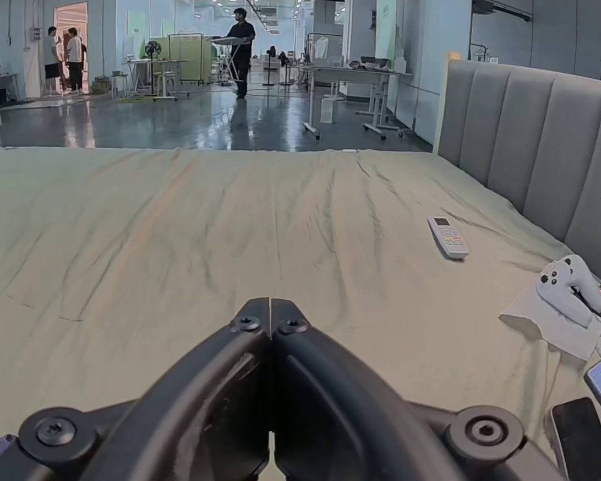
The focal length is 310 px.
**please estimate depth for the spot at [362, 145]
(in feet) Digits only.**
9.7

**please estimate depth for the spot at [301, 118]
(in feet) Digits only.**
12.6

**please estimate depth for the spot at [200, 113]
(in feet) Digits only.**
12.9

